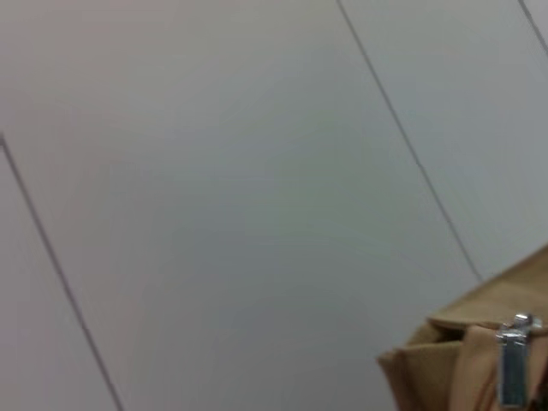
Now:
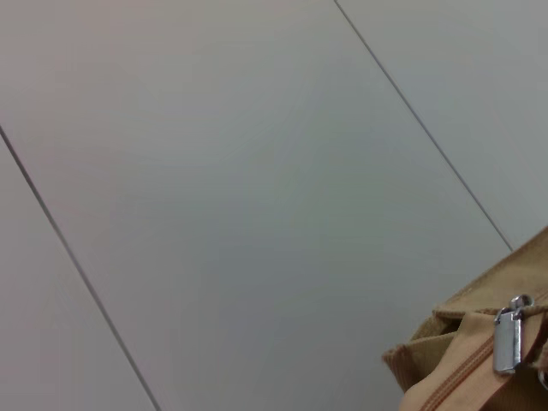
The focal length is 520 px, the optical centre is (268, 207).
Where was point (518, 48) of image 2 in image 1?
[505, 72]
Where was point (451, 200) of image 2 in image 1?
[424, 211]
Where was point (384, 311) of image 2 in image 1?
[347, 312]
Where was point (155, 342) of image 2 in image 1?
[112, 315]
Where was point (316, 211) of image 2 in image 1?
[293, 203]
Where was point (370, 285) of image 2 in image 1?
[336, 284]
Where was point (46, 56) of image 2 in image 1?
out of view
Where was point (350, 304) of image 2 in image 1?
[315, 301]
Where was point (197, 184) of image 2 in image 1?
[176, 157]
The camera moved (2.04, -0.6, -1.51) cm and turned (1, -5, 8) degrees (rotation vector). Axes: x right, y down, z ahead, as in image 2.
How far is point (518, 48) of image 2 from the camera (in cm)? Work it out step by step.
Same point in image 1: (505, 72)
Lens distortion: small
Without the rotation = (505, 72) rotated by (-1, 5, -8) degrees = (539, 40)
Disparity in x = 539 − 518 = 21 px
Pixels from centre = 539 − 268 = 271 px
Depth = (focal length × move right − pixels from centre × move ahead) ÷ disparity = (520 × 2.04 − 271 × (-1.51)) ÷ 21 = (1060.8 − (-409.21)) ÷ 21 = 1470.01 ÷ 21 = 70.0 cm
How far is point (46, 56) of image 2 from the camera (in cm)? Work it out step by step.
Same point in image 1: out of view, so can't triangulate
Estimated depth ≈ 46.0 cm
